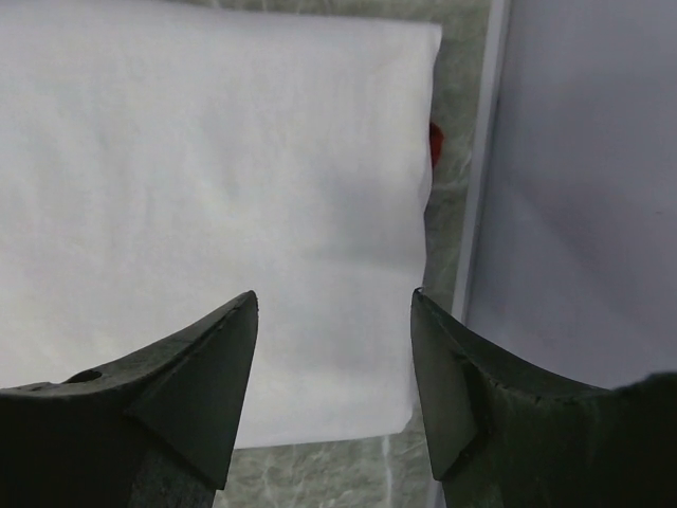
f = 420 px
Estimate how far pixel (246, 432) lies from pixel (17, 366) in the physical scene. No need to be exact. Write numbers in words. eleven centimetres
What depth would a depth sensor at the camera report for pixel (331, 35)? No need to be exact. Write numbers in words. eighteen centimetres
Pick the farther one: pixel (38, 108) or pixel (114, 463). pixel (38, 108)
